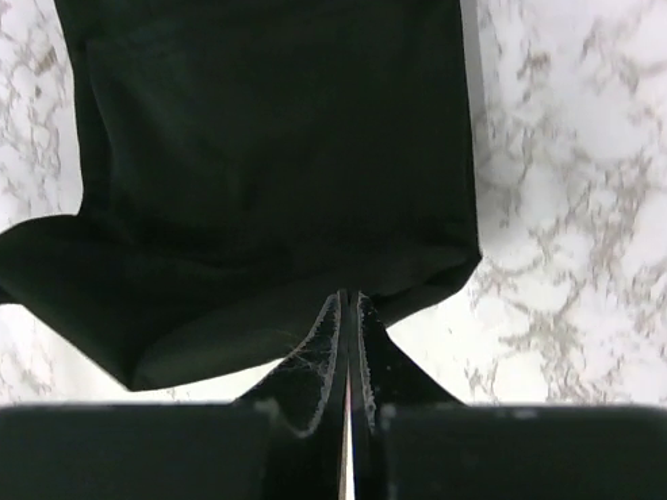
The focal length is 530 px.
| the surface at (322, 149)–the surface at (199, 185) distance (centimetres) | 7.6 |
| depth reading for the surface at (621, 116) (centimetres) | 18.9 |
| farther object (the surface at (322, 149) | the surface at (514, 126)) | surface at (322, 149) |
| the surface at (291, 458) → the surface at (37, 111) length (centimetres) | 36.3 |
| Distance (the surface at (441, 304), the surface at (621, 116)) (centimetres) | 11.1 |
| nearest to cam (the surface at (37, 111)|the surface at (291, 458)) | surface at (291, 458) |
